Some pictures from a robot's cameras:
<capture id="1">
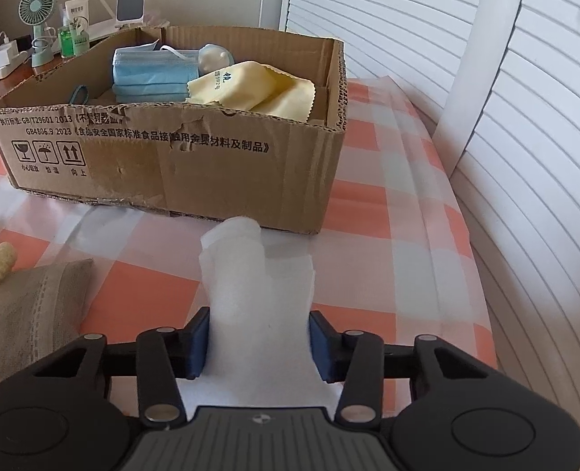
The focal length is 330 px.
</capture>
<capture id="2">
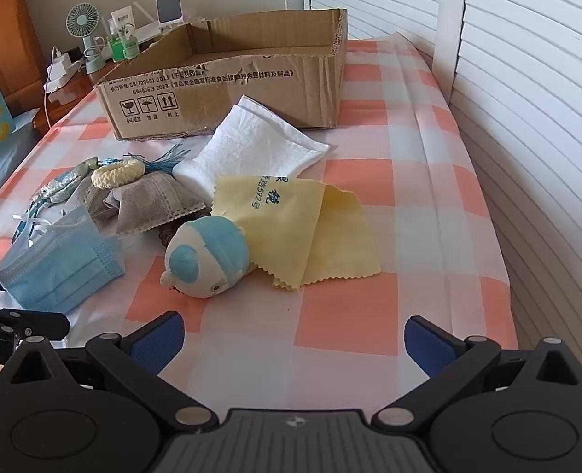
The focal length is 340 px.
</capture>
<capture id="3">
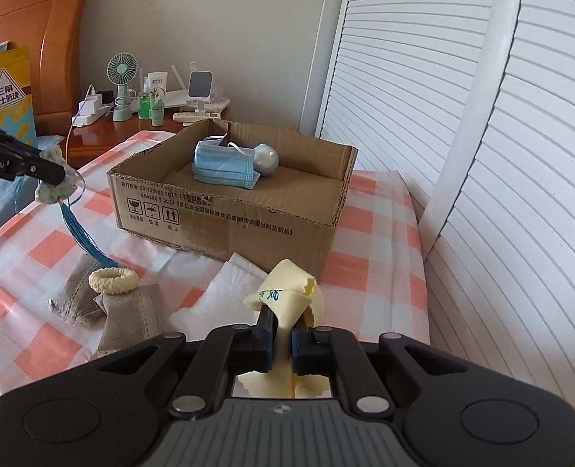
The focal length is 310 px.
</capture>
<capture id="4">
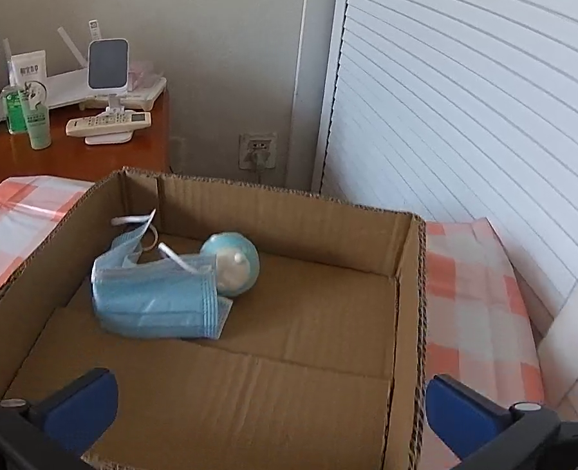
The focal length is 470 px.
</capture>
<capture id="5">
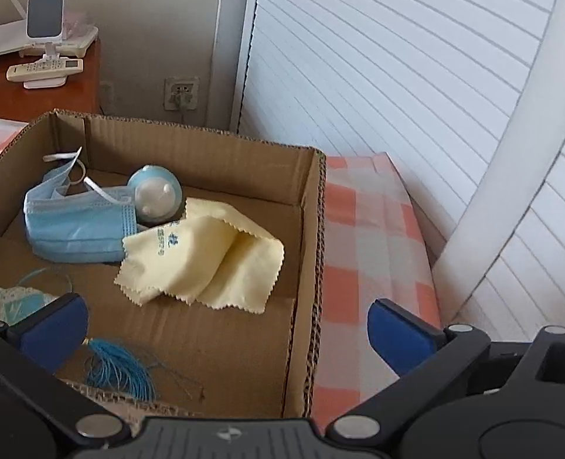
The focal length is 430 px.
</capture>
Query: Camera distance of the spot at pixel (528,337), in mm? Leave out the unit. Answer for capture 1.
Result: 256
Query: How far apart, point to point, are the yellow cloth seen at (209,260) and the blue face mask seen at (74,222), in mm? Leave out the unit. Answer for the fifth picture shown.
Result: 102
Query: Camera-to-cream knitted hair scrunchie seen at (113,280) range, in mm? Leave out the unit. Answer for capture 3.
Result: 240
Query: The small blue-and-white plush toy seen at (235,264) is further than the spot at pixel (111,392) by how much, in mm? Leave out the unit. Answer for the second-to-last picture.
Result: 213
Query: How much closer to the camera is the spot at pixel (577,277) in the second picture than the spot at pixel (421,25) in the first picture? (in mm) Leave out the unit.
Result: 104
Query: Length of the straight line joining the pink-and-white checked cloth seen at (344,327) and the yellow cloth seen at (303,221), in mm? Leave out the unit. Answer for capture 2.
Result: 66
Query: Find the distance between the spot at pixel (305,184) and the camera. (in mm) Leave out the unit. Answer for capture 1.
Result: 178
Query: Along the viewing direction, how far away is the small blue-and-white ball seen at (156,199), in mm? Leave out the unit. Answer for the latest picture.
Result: 323
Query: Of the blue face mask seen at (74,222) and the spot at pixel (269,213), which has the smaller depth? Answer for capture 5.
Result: blue face mask seen at (74,222)
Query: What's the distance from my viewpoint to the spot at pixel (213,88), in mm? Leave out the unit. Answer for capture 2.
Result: 293
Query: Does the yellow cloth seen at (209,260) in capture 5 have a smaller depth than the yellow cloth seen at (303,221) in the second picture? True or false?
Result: False
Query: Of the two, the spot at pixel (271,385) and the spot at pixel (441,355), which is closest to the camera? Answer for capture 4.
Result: spot at pixel (271,385)
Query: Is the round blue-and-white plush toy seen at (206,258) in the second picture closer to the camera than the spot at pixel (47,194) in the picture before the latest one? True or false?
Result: True
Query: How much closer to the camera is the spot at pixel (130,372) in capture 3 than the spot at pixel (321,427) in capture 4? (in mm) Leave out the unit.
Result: 202
